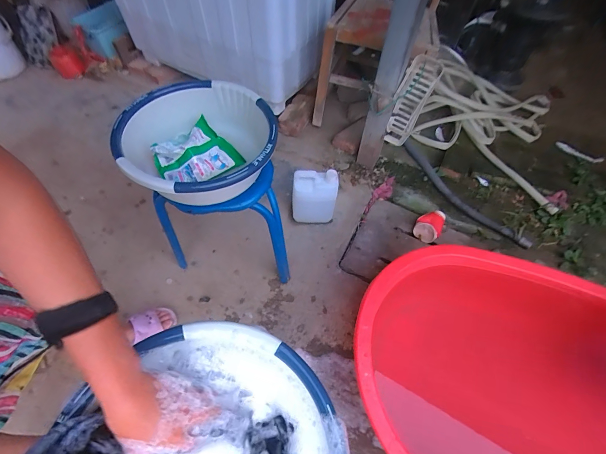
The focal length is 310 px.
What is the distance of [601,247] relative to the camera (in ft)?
3.87

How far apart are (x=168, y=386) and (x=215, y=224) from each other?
894 millimetres

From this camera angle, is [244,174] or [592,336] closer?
[244,174]

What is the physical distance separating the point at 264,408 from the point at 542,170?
5.150ft

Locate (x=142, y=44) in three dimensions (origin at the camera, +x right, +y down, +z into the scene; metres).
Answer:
(-0.819, -0.933, 1.610)

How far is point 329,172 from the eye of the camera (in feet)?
3.46

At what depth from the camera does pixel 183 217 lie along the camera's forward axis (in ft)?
4.02

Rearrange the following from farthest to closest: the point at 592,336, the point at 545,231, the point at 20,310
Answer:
the point at 545,231, the point at 592,336, the point at 20,310

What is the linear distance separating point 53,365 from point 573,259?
5.828ft

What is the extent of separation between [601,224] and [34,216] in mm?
1669

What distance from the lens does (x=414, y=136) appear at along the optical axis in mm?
1457

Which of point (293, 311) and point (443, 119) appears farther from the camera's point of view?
point (443, 119)

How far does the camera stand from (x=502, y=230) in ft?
4.02

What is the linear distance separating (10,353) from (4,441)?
212 millimetres

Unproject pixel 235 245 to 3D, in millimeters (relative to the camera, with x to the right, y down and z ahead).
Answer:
(-249, 67, 1163)

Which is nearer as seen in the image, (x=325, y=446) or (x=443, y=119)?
(x=325, y=446)

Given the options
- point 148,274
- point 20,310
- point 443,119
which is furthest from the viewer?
point 443,119

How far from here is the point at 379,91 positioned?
107.3 cm

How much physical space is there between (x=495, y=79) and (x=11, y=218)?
1943mm

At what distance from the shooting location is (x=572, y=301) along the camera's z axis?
85.6 cm

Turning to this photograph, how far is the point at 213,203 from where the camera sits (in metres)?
0.72

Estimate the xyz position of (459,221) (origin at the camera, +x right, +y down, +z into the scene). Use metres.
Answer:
(0.627, -0.022, 1.264)

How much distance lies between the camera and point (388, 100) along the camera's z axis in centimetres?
109.0
